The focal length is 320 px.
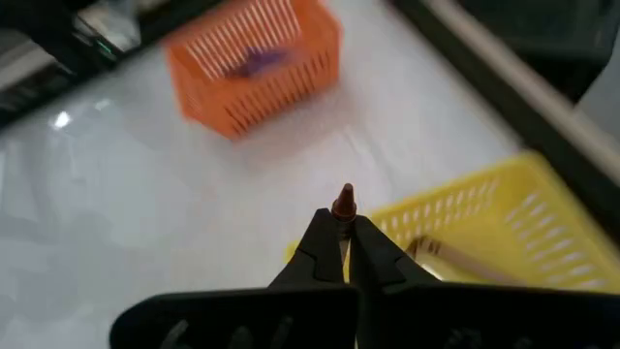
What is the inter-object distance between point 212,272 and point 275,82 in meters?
0.186

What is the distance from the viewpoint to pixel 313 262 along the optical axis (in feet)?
0.225

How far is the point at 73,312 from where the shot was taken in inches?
11.82

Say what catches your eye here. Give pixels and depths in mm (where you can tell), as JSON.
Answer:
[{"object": "tan crayon", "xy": [465, 256], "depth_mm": 217}, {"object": "brown-red crayon", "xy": [344, 203]}, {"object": "yellow basket", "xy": [504, 233], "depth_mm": 218}]

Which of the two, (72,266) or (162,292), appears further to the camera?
(72,266)

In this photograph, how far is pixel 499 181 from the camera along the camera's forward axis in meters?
0.201

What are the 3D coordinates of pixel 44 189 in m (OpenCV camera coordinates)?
(-0.350, 0.017, 0.398)

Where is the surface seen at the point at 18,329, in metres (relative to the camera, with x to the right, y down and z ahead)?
(-0.295, 0.152, 0.308)

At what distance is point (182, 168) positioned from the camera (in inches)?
13.78

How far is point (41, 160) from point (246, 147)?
320 mm

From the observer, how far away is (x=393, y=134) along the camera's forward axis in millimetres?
296

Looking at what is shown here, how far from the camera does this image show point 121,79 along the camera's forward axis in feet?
1.550

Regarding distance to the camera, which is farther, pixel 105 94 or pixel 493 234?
pixel 105 94

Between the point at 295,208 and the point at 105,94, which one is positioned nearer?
the point at 295,208

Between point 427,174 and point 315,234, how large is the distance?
0.208 m

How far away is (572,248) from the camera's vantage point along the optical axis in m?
0.170

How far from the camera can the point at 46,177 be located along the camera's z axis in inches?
16.06

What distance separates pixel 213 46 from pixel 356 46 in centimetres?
16.3
